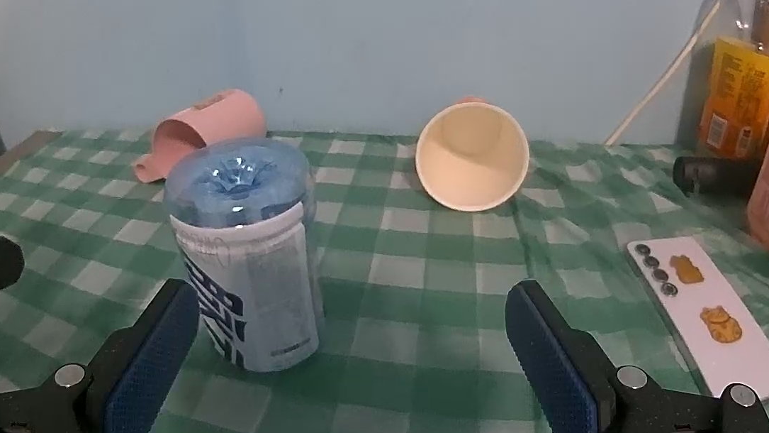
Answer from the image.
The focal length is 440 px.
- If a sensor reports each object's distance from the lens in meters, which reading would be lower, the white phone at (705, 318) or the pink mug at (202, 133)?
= the white phone
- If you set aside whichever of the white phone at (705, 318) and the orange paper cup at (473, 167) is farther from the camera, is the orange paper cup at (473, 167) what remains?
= no
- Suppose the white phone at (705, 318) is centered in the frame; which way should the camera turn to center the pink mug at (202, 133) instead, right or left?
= left
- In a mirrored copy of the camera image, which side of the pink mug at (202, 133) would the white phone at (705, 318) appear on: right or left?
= left
